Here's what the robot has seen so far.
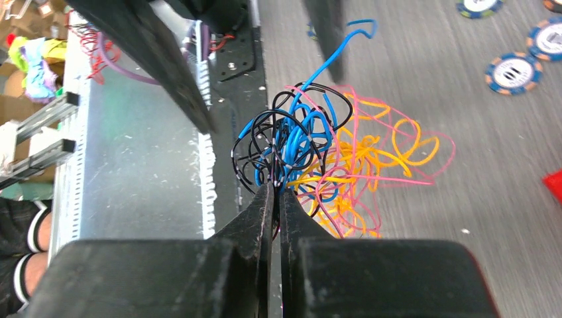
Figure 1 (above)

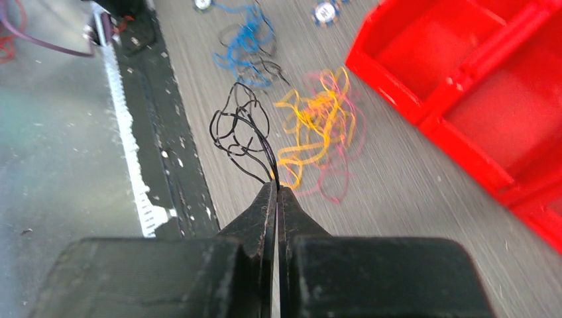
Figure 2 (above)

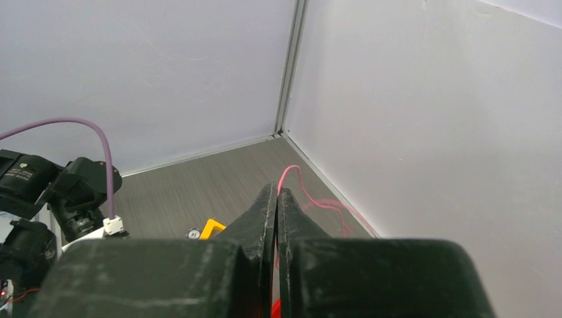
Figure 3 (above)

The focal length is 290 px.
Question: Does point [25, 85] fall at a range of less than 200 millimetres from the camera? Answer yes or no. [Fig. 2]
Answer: No

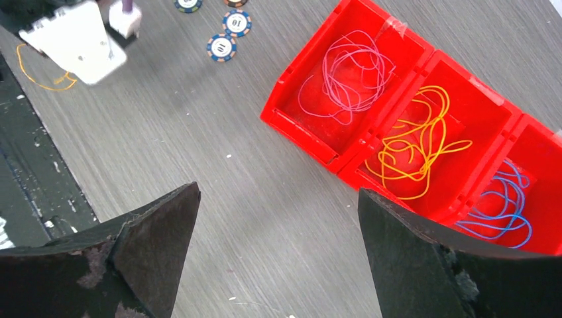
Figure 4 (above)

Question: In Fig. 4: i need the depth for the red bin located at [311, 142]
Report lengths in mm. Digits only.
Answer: 350

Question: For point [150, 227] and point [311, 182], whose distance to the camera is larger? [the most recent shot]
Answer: point [311, 182]

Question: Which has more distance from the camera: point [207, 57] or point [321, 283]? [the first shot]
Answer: point [207, 57]

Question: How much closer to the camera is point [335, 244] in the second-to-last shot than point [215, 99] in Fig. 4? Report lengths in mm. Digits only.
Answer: 358

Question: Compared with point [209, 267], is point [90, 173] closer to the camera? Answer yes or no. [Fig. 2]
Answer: No

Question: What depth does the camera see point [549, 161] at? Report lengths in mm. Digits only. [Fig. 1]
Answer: 239

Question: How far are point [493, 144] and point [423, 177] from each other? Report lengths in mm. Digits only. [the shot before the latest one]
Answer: 165

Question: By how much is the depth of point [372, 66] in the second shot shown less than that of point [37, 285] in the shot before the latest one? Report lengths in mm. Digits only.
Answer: 224

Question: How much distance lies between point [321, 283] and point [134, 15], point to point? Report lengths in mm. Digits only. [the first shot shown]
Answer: 123

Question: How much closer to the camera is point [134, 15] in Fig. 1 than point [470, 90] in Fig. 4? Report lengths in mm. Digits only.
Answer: 215

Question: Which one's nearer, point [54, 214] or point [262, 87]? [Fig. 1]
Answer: point [262, 87]

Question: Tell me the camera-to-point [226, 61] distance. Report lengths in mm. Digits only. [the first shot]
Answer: 439

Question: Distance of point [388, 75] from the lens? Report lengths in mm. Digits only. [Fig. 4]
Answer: 381

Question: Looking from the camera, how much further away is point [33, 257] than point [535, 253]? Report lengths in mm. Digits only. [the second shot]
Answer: 202

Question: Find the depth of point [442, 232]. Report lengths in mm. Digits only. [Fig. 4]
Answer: 86

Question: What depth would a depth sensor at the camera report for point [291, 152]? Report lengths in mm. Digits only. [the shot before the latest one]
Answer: 1027

